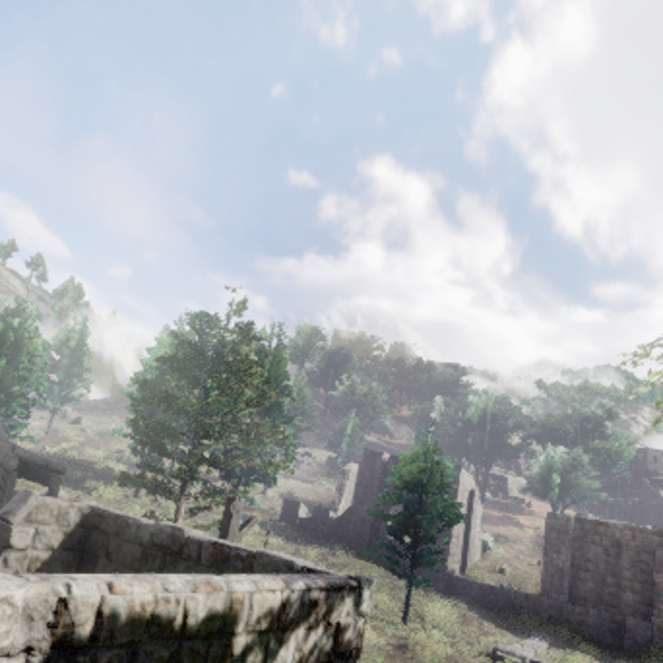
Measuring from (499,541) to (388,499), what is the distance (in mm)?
29541

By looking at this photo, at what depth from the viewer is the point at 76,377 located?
58.7m

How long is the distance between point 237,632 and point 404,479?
20.9 m

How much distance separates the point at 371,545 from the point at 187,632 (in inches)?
1322

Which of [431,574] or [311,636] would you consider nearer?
[311,636]

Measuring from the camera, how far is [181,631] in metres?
5.49

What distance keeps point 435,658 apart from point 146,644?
20238 mm

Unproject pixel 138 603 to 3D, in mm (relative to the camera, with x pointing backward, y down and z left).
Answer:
(-5047, 2267, 1613)

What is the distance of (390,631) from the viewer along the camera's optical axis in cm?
2445

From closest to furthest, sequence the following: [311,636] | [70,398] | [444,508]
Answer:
[311,636], [444,508], [70,398]

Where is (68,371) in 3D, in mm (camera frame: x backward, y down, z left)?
(-60166, 4183, 26525)

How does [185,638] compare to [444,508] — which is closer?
[185,638]

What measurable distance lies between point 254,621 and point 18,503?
5795 millimetres

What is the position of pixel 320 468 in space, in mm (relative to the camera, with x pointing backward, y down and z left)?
(-74934, 16604, 1615)

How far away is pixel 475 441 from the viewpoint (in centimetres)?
7336

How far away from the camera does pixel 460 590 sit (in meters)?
35.1

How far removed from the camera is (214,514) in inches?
1474

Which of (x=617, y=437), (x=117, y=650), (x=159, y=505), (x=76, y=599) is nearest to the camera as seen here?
(x=76, y=599)

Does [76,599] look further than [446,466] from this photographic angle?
No

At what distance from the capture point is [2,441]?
21262mm

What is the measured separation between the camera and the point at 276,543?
3408 cm

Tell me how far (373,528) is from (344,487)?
950 centimetres

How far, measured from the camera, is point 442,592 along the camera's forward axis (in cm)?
3494
